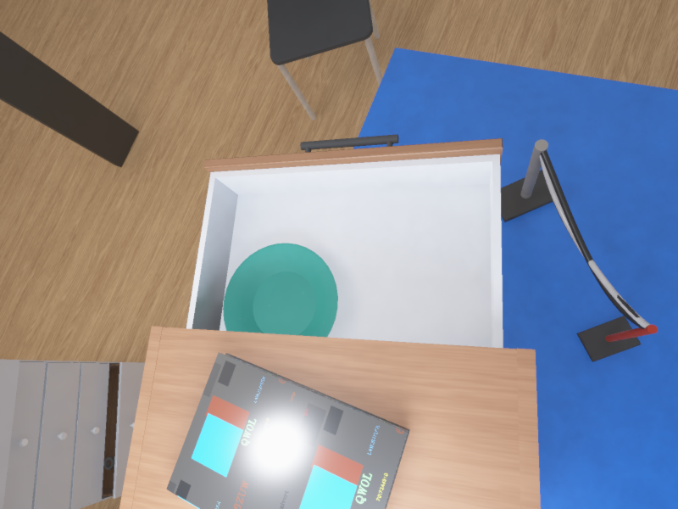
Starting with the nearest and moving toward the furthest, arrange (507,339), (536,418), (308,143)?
(536,418) < (308,143) < (507,339)

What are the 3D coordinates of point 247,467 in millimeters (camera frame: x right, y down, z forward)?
(-88, 206, 415)

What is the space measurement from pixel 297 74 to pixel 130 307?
4.983ft

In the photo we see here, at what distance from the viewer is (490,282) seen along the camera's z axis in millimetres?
500

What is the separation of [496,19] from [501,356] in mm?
2148

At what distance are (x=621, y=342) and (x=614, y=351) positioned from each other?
2.2cm

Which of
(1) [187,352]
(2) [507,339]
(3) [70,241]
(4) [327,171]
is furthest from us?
(3) [70,241]

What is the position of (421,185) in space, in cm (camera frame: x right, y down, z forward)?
(10.6, -8.8, 54.8)

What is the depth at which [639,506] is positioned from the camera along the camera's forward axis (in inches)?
28.63

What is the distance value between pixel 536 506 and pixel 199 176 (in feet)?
7.428

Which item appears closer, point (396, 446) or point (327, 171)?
point (396, 446)

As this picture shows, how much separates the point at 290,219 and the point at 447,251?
21.7cm

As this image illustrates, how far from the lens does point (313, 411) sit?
41.1 centimetres

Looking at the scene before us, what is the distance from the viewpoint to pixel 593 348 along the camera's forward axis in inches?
31.13

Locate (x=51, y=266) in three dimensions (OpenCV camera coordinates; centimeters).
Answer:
(-165.7, 7.1, 247.0)

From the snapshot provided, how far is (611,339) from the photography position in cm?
76.1

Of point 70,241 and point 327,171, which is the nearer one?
point 327,171

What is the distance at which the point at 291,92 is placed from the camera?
7.522 ft

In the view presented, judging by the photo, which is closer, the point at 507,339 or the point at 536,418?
the point at 536,418

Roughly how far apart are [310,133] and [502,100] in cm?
134.7

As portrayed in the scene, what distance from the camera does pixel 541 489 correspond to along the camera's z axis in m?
0.772

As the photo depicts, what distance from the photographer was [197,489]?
1.391 ft

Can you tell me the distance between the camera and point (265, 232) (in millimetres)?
602
